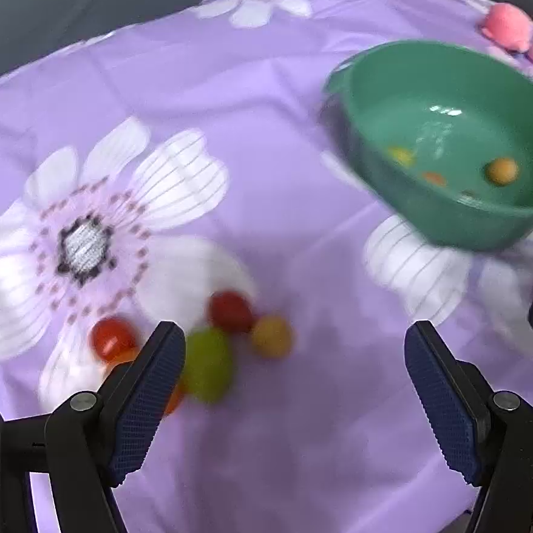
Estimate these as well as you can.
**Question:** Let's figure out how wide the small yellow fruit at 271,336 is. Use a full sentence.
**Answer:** The span of the small yellow fruit at 271,336 from edge to edge is 1.0 inches.

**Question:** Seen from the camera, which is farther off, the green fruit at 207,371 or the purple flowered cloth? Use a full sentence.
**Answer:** For the green fruit at 207,371 versus the purple flowered cloth, the deeper object is the purple flowered cloth.

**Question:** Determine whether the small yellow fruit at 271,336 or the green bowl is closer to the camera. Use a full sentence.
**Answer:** When the small yellow fruit at 271,336 and the green bowl are compared by distance to the camera, the closer is the small yellow fruit.

